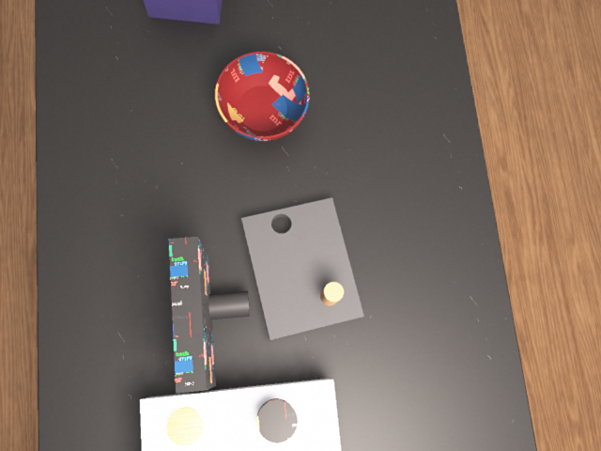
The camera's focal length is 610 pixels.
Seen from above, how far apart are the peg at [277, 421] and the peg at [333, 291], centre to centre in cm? 14.1 cm.
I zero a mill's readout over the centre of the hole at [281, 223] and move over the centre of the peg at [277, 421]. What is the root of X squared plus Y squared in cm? 21.1 cm.
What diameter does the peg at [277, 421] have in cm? 3.9 cm.
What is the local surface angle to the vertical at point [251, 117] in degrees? 90 degrees.
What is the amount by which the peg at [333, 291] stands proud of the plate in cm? 4.4 cm.
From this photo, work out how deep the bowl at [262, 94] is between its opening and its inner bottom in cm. 3.9 cm.
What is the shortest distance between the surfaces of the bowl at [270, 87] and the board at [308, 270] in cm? 8.0 cm.
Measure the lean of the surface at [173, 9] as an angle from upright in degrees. 0 degrees.
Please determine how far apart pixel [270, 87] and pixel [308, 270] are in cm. 23.3 cm.
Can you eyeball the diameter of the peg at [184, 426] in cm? 3.6 cm.
